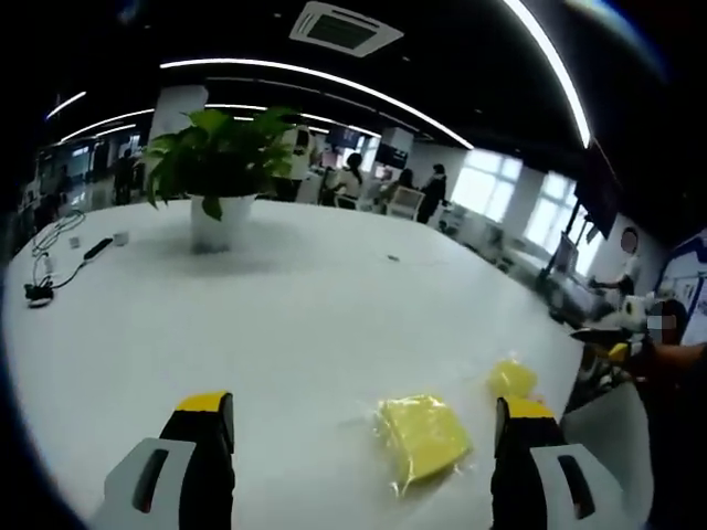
the rounder block at [513, 378] z-depth ... 28 centimetres.
the squarish block at [422, 437] z-depth ... 18 centimetres.
the white table at [276, 320] camera depth ... 32 centimetres.
the potted plant at [221, 166] distance from viewpoint ... 33 centimetres.
depth of the surface at [415, 154] ... 564 centimetres.
